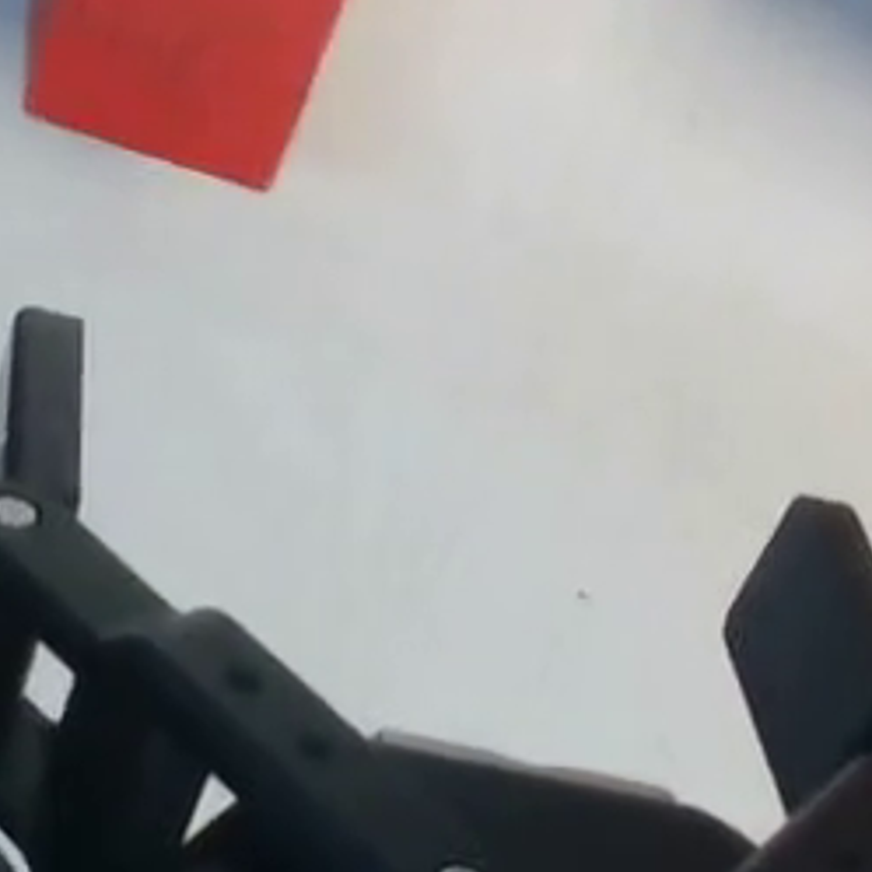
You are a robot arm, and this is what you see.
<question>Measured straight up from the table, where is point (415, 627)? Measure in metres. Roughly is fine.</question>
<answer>0.00 m</answer>
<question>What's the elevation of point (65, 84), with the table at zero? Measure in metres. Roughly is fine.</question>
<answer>0.05 m</answer>
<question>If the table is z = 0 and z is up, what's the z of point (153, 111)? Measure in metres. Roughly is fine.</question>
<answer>0.05 m</answer>
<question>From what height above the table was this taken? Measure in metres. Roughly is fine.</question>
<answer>0.43 m</answer>
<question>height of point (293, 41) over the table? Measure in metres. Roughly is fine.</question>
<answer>0.05 m</answer>
